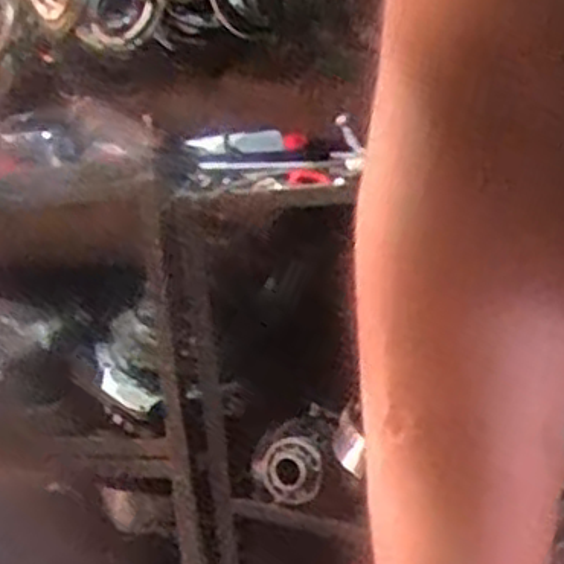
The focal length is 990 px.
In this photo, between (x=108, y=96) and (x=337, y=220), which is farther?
(x=108, y=96)

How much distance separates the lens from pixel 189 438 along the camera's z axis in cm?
140.7

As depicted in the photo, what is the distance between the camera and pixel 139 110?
7.041 feet

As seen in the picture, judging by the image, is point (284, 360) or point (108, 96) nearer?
point (284, 360)

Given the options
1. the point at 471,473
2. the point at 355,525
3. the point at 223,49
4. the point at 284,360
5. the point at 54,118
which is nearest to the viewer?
the point at 471,473

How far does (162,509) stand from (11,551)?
0.298 metres

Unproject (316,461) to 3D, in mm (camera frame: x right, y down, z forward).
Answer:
(47, 249, 1380)

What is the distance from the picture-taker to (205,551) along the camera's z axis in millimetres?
1410

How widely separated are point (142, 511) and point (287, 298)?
0.505 m

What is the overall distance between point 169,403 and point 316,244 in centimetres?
37.3

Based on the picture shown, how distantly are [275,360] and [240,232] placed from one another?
208 millimetres

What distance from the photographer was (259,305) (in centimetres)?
153.9

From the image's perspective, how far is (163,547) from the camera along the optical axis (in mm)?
1831

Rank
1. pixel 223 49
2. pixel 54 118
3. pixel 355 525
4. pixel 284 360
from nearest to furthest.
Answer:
pixel 355 525 < pixel 284 360 < pixel 223 49 < pixel 54 118

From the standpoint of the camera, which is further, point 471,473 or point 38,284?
point 38,284

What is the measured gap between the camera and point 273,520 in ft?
4.762

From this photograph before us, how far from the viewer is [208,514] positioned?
1413mm

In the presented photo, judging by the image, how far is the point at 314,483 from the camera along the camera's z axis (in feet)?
4.561

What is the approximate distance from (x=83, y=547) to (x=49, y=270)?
0.496 metres

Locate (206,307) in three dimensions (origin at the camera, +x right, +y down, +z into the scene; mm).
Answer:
(-112, 37, 1462)

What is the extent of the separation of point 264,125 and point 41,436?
70.5 cm

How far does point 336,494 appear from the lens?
1418mm

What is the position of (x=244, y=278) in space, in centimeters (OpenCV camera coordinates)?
(-5.8, -0.6, 153.1)
